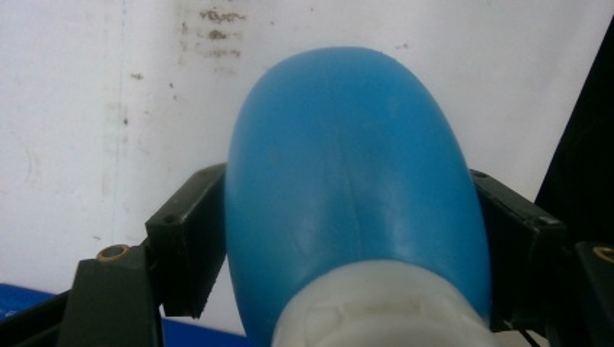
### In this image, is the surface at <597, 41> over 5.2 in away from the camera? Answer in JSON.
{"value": true}

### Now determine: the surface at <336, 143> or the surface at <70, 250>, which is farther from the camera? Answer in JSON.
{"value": "surface at <70, 250>"}

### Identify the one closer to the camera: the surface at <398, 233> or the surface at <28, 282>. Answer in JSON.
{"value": "surface at <398, 233>"}

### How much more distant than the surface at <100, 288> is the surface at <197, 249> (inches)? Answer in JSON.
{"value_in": 0.8}

